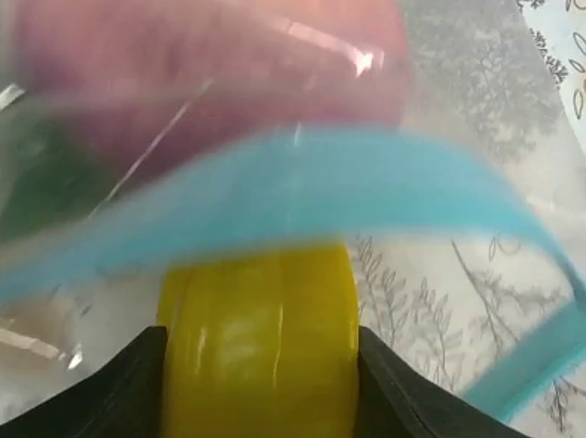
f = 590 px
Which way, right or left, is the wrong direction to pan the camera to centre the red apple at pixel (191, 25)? Right
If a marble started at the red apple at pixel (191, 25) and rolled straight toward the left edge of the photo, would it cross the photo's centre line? No
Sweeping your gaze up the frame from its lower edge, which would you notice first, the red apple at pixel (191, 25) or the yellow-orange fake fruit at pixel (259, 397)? The yellow-orange fake fruit
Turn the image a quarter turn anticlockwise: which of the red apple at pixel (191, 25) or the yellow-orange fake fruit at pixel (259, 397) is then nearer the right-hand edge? The yellow-orange fake fruit
